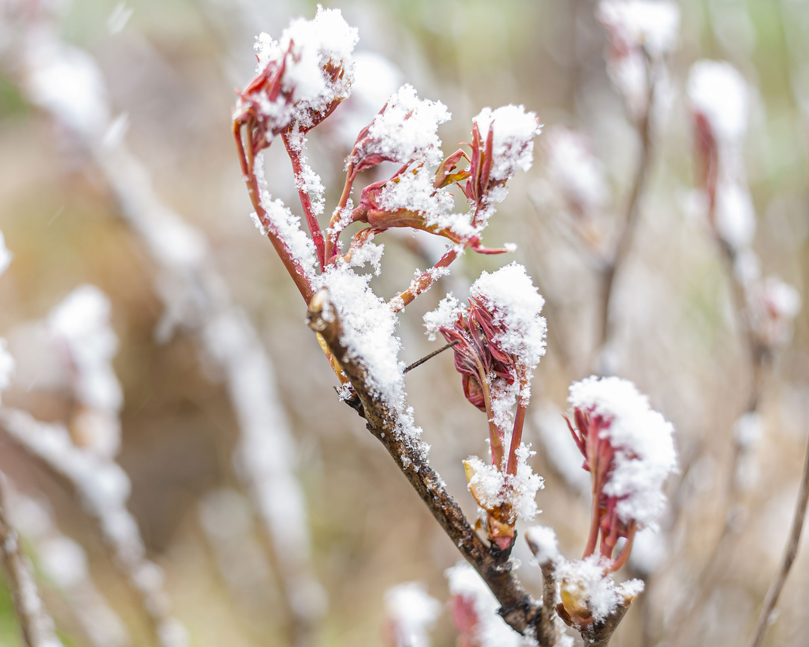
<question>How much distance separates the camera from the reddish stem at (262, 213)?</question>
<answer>158mm, roughly.</answer>
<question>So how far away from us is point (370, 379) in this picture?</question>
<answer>Close to 163mm.</answer>
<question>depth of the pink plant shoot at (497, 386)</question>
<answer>About 180mm.</answer>
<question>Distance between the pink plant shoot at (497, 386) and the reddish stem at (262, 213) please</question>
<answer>The distance is about 77mm.</answer>
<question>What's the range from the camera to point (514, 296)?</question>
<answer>It's roughly 173mm from the lens.</answer>
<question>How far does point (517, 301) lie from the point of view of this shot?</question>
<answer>About 172mm from the camera.</answer>
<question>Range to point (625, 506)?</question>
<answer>Its depth is about 158mm.</answer>
